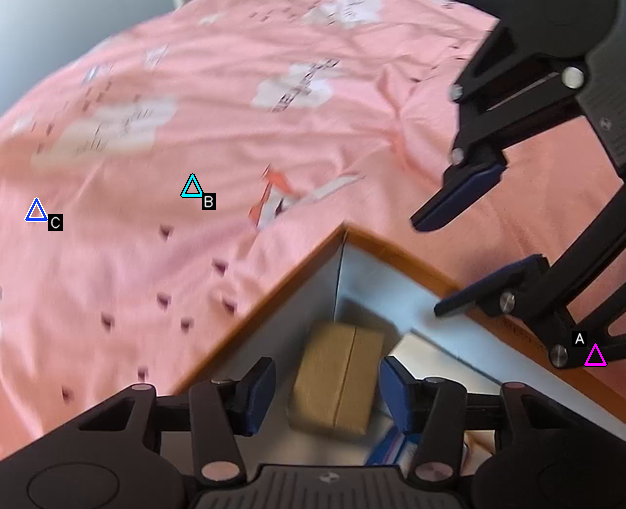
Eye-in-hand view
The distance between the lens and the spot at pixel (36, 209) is 32.4 cm.
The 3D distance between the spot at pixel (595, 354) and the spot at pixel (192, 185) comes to 35.2 cm.
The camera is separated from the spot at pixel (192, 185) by 34.9 cm.
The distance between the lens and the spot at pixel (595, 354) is 7.2 cm.
